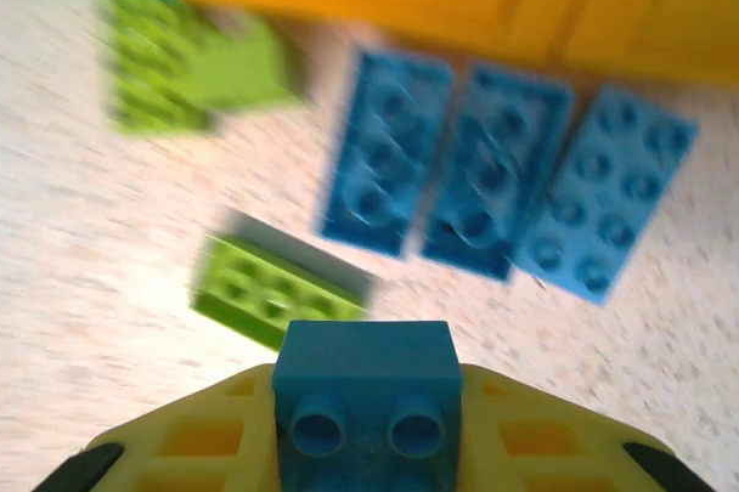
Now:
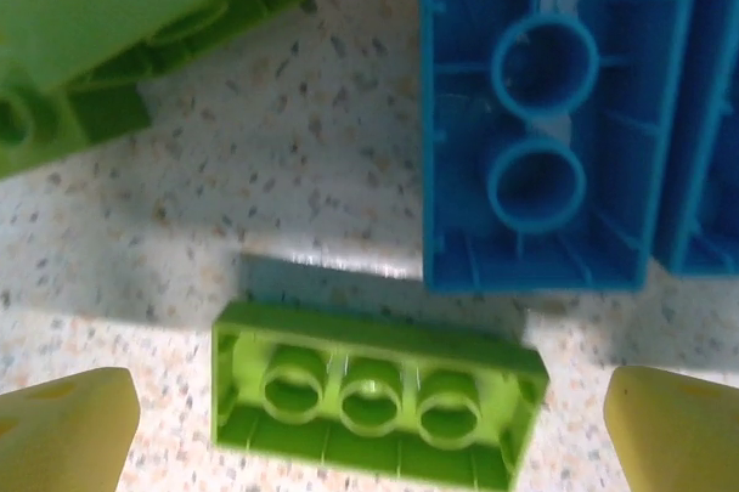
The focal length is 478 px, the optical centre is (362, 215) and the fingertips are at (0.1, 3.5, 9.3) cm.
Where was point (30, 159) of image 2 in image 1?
[164, 127]
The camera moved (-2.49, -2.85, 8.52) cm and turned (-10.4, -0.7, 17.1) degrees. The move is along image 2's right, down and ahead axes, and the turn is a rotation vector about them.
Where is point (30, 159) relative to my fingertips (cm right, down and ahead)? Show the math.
Match in image 1: (164, 127)
Lens distortion: small
With the camera's turn undone = (164, 127) rotated by (10.4, 0.7, -17.1) degrees = (132, 100)
Shift in x = 132 − 30 = 102 px
Pixels from centre = 132 − 362 = -230 px
Depth = (focal length × move right − pixels from centre × move ahead) / shift = (478 × (-2.49) − (-230) × 8.52) / 102 = (-1190.22 − (-1959.6)) / 102 = 769.38 / 102 = 7.5 cm
Right of the camera = (x − centre x) × depth / focal length = (30 − 362) × 7.5 / 478 = -5.2 cm
Down from the camera = (y − centre y) × depth / focal length = (159 − 215) × 7.5 / 478 = -0.9 cm
From the fingertips = (right, down, depth) − fingertips = (-5.2, -0.9, 7.5) − (0.1, 3.5, 9.3) = (-5.3, -4.4, -1.8) cm
Is that point where the fingertips would close? no
